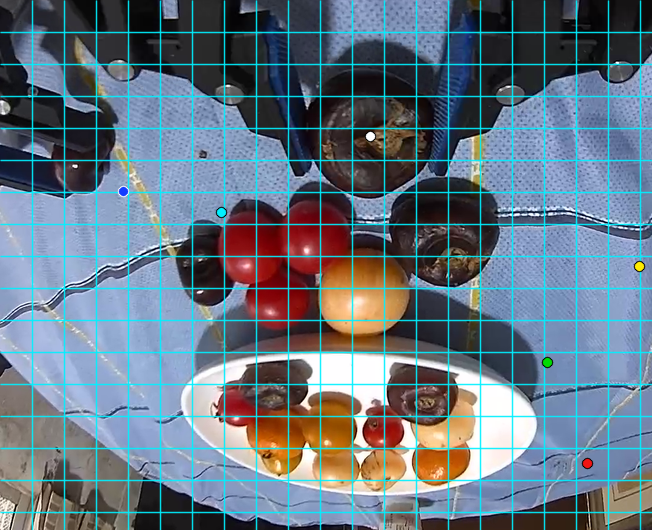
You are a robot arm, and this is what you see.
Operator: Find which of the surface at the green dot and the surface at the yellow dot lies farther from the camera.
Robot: The surface at the green dot is the farther one.
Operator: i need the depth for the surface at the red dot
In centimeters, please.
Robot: 35 cm, roughly.
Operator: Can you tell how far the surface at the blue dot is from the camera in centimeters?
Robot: Around 17 cm.
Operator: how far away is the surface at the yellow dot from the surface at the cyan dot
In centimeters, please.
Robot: Best guess: 22 cm.
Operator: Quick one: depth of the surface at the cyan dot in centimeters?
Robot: The depth is 17 cm.
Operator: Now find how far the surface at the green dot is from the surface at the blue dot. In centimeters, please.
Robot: Estimated: 28 cm.
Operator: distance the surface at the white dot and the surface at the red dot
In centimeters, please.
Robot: Somewhere around 51 cm.
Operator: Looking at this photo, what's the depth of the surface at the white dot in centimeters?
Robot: I'd estimate 10 cm.
